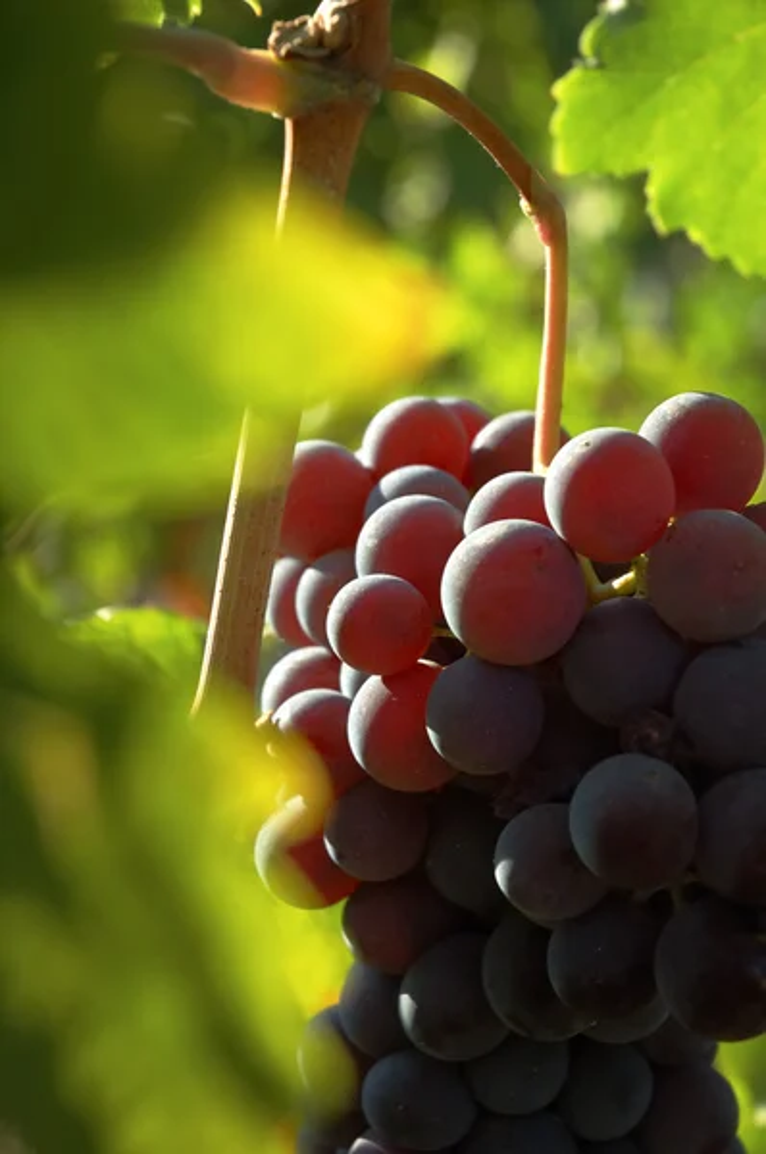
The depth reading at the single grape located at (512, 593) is 272 mm.
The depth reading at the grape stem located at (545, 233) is 315 mm.
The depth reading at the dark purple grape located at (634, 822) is 263 mm.
